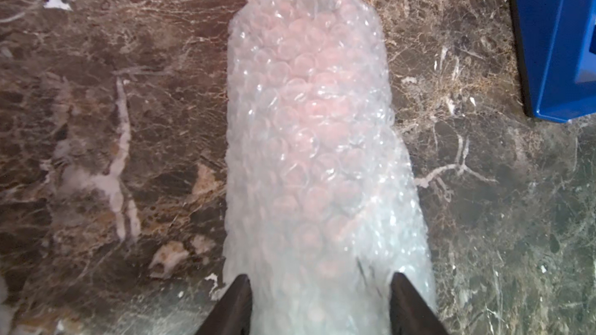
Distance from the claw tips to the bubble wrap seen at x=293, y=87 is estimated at 6.8 cm.
